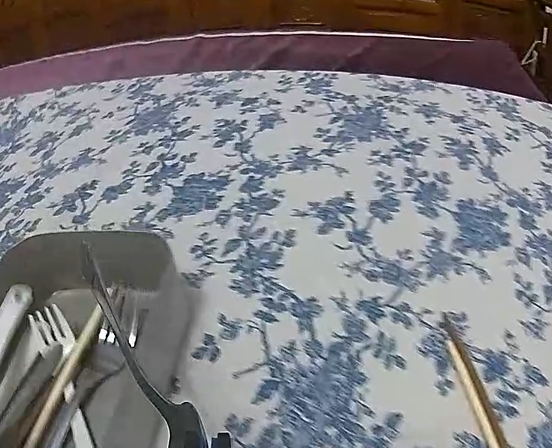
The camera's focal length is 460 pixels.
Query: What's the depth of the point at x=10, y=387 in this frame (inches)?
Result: About 9.0 in
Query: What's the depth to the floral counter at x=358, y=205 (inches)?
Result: About 14.1 in
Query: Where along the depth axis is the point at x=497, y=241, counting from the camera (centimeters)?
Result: About 32.1 cm
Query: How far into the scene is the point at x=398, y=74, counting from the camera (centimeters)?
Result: About 86.0 cm
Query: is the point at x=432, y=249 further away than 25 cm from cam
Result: Yes
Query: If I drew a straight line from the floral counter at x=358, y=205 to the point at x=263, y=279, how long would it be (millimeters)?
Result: About 105 mm
